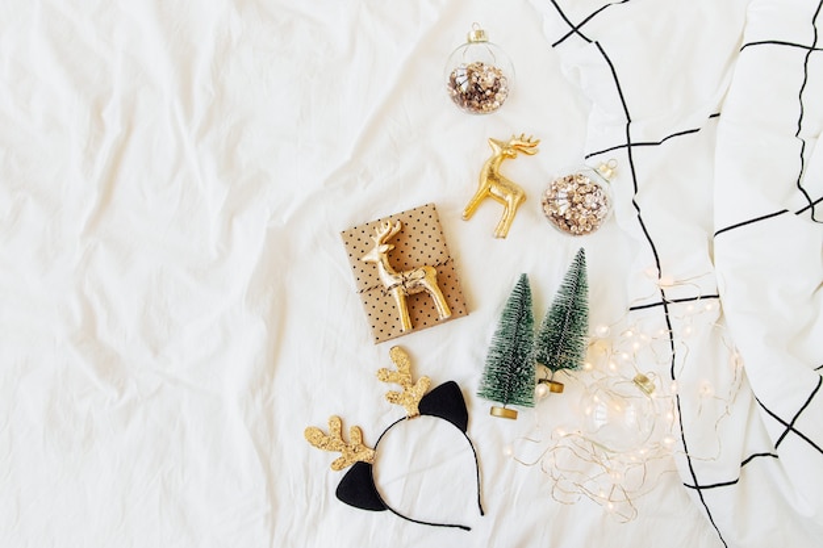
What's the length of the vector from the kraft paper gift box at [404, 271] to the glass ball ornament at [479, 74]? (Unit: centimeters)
23.5 cm

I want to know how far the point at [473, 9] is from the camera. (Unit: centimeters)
92.1 cm

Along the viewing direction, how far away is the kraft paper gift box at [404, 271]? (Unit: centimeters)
87.9 cm

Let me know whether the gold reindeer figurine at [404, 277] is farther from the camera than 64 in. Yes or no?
no

